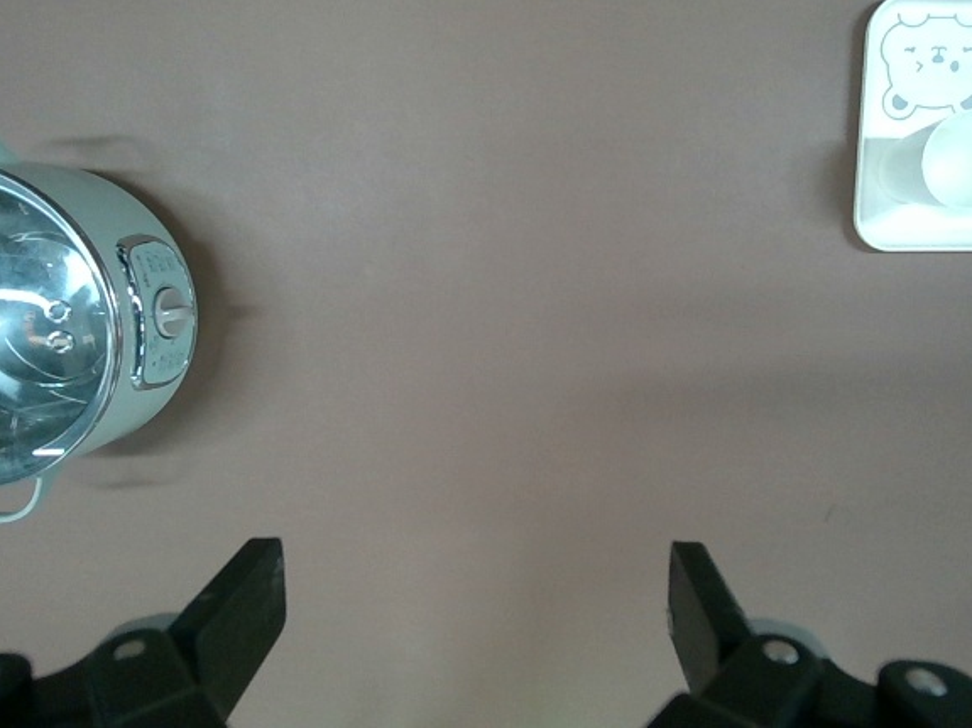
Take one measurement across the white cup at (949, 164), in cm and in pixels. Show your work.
True span ≈ 7.4 cm
Edges: (931, 125), (969, 206)
Span in the image = √((969 - 931)² + (206 - 125)²) = 89 px
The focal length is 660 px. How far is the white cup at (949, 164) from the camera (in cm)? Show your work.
Depth = focal length · true span / span in the image = 660 · 7.4 / 89 = 54.9 cm
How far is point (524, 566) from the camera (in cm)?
64.2
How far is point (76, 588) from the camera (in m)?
0.641
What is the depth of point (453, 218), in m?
0.592
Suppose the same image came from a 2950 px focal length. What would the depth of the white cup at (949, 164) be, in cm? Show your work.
Depth = focal length · true span / span in the image = 2950 · 7.4 / 89 = 245.3 cm
